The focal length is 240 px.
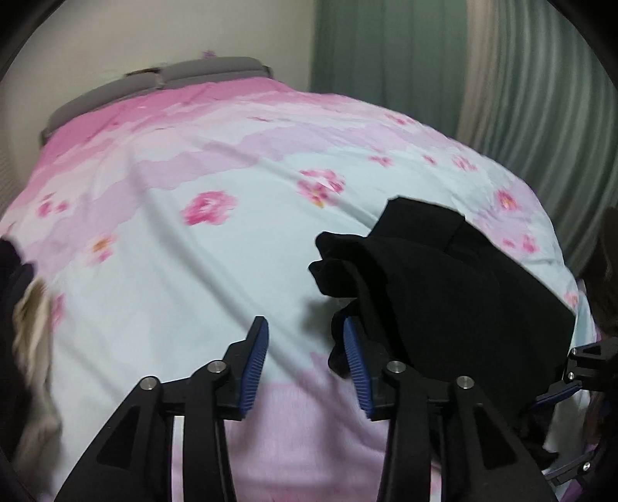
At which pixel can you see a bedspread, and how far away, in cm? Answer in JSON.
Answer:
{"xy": [193, 270], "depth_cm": 19.9}

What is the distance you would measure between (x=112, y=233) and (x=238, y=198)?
181 mm

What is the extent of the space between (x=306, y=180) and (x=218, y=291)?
0.21m

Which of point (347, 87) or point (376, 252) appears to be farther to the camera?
point (347, 87)

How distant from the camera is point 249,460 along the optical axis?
0.359 ft

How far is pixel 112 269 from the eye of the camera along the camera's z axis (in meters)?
0.20

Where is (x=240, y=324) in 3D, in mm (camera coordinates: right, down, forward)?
(-50, 48, 174)

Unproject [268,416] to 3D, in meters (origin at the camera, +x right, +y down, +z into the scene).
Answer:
(-0.024, 0.103, 0.133)

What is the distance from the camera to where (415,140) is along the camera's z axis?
2.035 feet

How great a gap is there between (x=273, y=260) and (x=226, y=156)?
25.3 centimetres

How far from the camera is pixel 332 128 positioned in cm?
54.2

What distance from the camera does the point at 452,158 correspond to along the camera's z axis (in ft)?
1.92

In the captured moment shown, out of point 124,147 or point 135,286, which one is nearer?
point 135,286

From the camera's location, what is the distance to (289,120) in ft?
1.69

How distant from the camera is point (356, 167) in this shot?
36.4cm

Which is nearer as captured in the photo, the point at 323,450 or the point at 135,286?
the point at 323,450

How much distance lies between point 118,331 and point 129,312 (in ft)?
0.07

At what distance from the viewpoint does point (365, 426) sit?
0.426 feet
